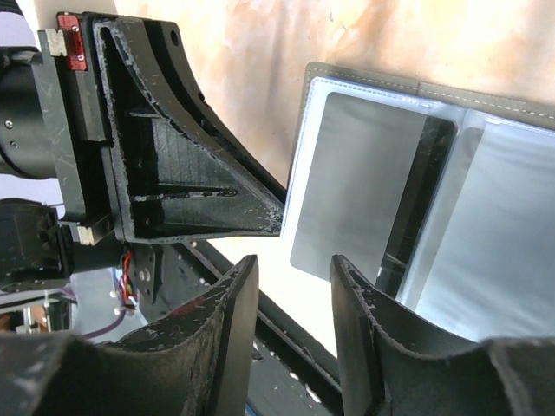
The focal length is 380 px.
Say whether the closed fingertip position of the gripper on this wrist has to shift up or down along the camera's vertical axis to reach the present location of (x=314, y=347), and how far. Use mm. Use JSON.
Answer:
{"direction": "down", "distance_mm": 65}

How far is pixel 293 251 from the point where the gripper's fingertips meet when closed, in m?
0.042

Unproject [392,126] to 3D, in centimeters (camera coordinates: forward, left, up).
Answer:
(15.1, -4.7, 3.4)

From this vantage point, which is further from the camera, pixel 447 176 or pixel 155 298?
pixel 155 298

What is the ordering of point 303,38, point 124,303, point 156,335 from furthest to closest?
point 124,303 → point 303,38 → point 156,335

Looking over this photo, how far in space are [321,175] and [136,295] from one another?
0.363 m

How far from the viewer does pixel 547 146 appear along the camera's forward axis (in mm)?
113

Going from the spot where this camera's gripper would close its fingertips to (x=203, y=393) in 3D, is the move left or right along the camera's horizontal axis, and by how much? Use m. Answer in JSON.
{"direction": "left", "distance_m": 0.019}

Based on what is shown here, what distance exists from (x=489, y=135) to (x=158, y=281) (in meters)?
0.356

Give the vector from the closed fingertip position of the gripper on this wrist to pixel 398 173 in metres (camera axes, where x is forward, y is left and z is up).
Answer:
(0.004, -0.043, 0.036)

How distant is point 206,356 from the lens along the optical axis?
2.54 inches

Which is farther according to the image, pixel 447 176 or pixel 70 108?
pixel 70 108

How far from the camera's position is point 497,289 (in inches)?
5.08

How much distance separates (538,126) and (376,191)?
64 mm

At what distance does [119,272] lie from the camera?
501mm

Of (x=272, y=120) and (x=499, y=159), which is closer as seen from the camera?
(x=499, y=159)

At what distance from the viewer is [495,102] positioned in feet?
0.439

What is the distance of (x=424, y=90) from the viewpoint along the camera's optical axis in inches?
6.13

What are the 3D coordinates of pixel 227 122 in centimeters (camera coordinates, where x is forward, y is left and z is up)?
(27.9, 3.6, 6.3)

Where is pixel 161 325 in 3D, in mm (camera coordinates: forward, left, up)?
(82, 25, -25)

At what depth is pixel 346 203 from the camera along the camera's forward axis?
0.169 meters

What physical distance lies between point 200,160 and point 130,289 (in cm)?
35.1

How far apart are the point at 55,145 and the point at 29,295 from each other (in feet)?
2.213

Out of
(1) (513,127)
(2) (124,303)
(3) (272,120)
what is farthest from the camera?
(2) (124,303)

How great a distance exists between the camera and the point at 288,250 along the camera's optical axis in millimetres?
192

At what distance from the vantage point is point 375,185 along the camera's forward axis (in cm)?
16.0

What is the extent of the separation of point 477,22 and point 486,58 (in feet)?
0.048
